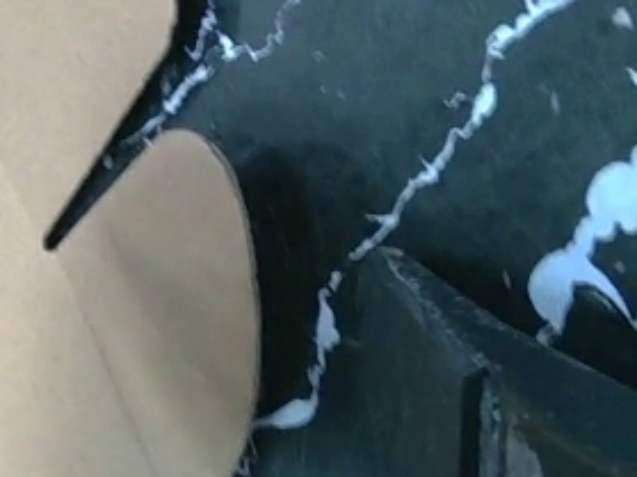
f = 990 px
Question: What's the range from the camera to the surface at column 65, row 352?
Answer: 193 mm.

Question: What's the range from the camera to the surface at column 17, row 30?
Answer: 189 mm.

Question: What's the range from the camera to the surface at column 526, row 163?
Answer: 143 mm.

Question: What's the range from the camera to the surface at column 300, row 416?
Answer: 168 mm.

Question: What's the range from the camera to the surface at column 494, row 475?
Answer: 93 mm.

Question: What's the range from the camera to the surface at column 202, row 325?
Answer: 175 mm.

